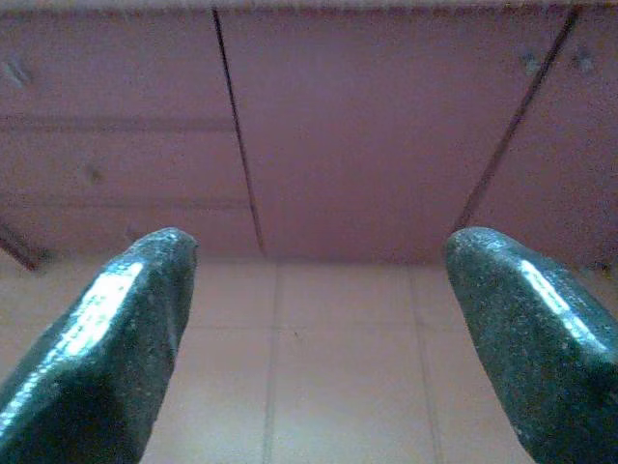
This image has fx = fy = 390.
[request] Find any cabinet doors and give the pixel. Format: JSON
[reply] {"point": [358, 134]}
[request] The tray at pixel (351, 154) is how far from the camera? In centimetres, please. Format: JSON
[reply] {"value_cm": null}
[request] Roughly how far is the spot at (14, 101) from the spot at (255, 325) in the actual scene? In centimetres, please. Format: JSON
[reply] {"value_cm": 54.4}
